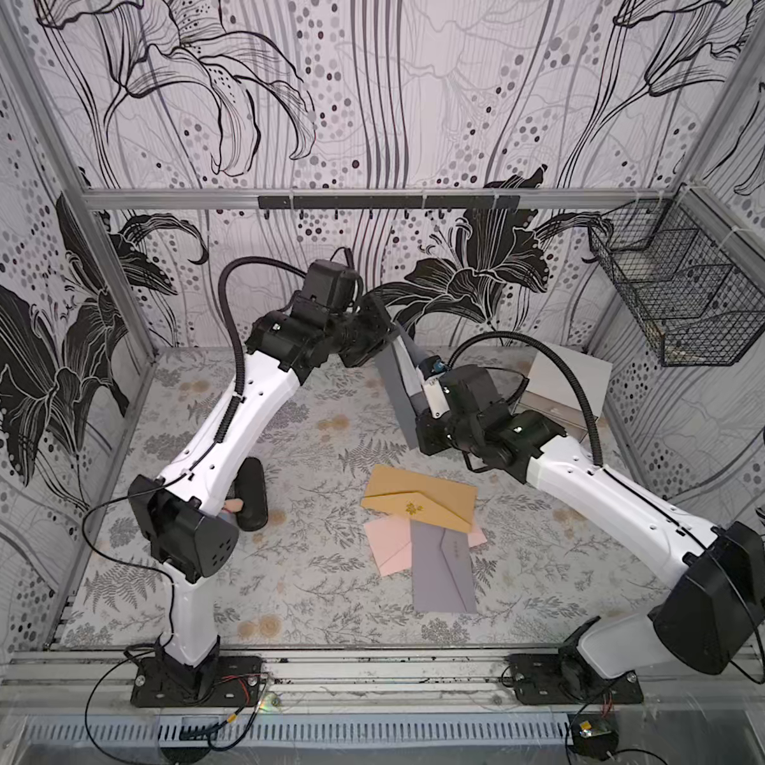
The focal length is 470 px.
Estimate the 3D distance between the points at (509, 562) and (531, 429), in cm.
42.0
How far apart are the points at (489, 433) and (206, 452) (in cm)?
35.5
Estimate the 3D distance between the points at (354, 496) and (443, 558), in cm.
21.1
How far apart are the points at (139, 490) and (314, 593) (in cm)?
47.6
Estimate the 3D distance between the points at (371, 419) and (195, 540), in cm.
67.0
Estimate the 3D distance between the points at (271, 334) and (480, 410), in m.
0.28
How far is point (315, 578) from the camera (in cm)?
86.1
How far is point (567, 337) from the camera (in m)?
1.25
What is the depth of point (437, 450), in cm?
73.1
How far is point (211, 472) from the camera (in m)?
0.48
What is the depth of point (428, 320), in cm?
120.7
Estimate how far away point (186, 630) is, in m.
0.59
